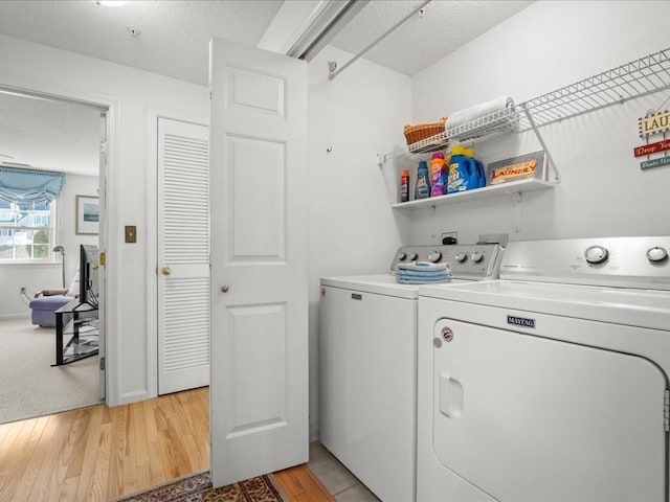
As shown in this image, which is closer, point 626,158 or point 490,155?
point 626,158

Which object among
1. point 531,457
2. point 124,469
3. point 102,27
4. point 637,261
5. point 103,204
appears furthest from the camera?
point 103,204

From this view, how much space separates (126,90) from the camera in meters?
2.44

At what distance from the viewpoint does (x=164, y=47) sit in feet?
7.27

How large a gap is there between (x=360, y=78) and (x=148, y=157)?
161cm

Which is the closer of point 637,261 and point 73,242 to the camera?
point 637,261

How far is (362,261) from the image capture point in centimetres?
214

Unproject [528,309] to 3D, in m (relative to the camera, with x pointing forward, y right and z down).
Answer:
(0.94, 0.52, 0.16)

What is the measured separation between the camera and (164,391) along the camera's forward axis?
8.41 ft

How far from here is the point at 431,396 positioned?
1.21 meters

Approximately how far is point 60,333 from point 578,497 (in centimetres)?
390

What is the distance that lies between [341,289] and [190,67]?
1985mm

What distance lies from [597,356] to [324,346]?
4.14 ft

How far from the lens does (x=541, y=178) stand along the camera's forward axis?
63.2 inches

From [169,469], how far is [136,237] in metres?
1.53

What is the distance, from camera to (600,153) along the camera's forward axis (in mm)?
1462

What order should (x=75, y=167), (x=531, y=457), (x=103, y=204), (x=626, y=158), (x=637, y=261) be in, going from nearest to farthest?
(x=531, y=457) → (x=637, y=261) → (x=626, y=158) → (x=103, y=204) → (x=75, y=167)

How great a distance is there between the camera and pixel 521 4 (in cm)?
172

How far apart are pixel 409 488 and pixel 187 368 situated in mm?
1986

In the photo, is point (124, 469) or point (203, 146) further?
point (203, 146)

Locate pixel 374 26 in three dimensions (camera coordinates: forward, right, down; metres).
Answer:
(1.89, 0.21, -1.23)

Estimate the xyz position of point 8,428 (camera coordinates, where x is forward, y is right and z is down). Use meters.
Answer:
(2.07, -1.95, 1.06)

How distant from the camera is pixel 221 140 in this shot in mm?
1541
